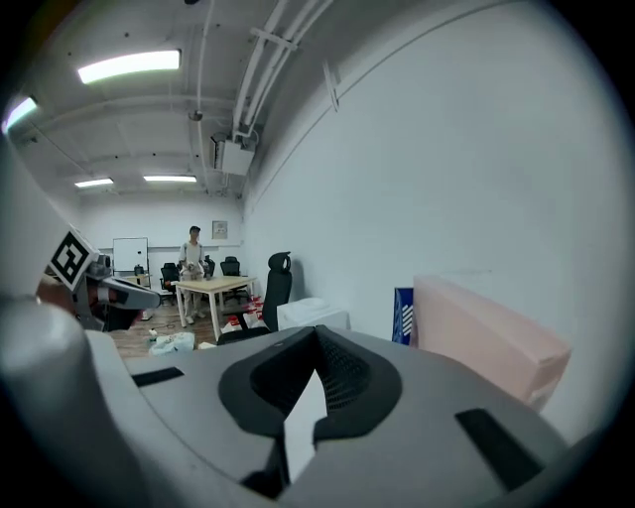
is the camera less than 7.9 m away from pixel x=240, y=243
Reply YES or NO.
YES
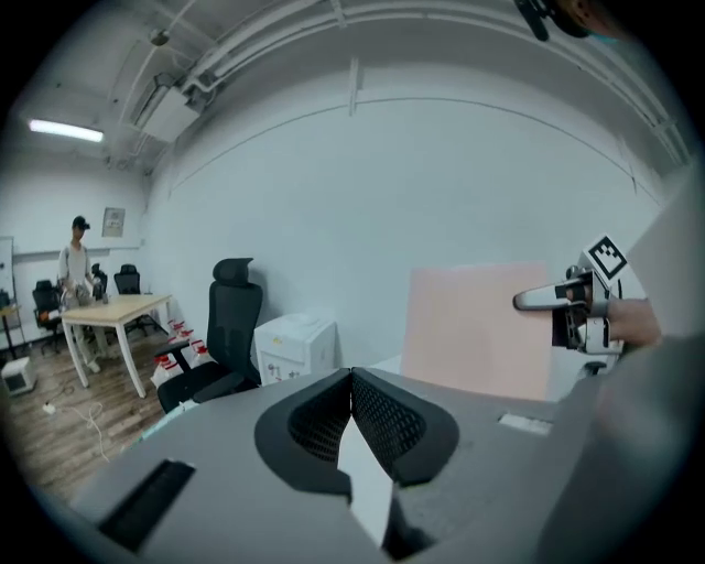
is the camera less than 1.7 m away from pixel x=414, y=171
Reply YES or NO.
YES
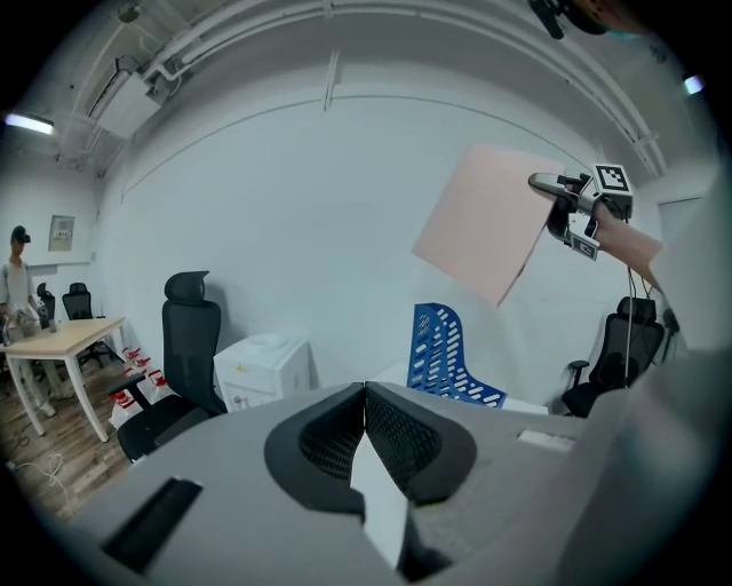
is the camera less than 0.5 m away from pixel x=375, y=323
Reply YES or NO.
NO
